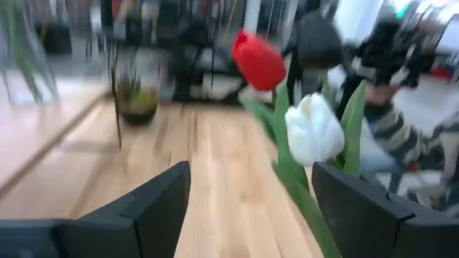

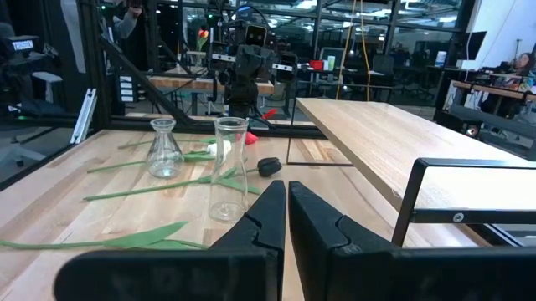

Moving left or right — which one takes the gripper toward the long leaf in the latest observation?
left
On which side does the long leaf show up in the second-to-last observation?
right
